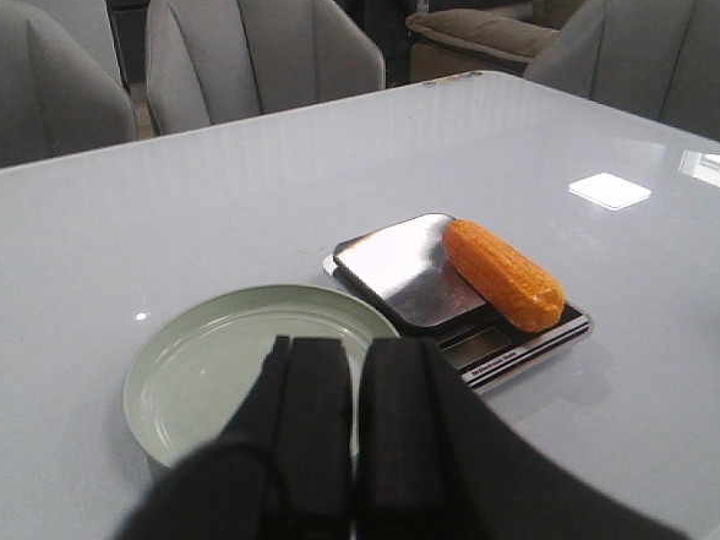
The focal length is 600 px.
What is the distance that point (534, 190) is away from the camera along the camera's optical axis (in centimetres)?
72.2

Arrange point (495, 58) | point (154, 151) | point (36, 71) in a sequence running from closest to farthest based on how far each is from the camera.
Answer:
point (154, 151)
point (36, 71)
point (495, 58)

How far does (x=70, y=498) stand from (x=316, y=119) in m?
0.673

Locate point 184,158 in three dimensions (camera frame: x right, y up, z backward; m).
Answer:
(-0.237, 0.150, -0.804)

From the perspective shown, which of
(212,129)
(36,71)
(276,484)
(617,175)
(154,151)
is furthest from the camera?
(36,71)

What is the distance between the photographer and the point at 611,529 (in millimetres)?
64

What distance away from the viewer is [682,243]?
622mm

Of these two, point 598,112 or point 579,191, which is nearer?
point 579,191

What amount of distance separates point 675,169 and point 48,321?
28.96 inches

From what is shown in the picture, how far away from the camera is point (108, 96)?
0.990 meters

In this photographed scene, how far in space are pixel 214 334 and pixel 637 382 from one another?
1.072 ft

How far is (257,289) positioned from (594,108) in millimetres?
707

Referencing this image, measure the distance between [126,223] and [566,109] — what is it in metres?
0.690

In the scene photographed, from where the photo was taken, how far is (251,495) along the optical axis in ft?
0.231

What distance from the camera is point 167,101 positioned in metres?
1.057

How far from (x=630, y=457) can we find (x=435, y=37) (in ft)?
5.570

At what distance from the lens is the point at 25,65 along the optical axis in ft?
3.195

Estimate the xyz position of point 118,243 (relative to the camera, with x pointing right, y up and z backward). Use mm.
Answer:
(-251, 28, -625)

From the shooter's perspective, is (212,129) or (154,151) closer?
(154,151)

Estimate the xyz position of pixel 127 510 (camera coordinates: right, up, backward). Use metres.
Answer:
(-0.139, -0.143, -0.369)

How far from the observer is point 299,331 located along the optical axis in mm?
494

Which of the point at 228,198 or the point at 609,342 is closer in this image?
the point at 609,342

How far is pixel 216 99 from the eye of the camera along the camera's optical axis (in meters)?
1.170
